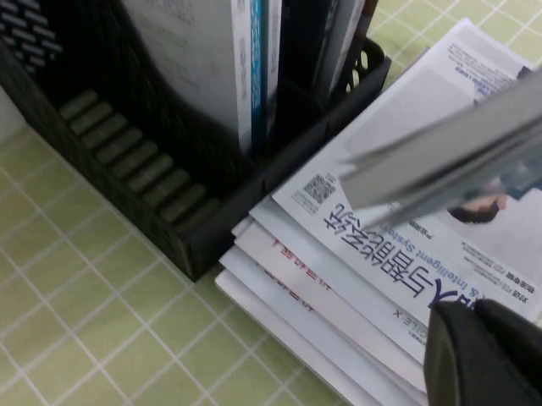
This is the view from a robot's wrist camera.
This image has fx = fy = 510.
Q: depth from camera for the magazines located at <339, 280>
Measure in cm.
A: Approximately 40.8cm.
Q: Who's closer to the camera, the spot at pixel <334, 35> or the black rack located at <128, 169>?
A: The spot at pixel <334, 35>.
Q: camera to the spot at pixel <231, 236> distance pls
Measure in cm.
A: Approximately 44.6cm.
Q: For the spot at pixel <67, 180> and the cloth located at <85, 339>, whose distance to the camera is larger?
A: The spot at pixel <67, 180>.
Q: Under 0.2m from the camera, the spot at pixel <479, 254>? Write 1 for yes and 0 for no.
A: 0
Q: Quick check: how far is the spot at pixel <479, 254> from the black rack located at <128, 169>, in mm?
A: Approximately 337mm.
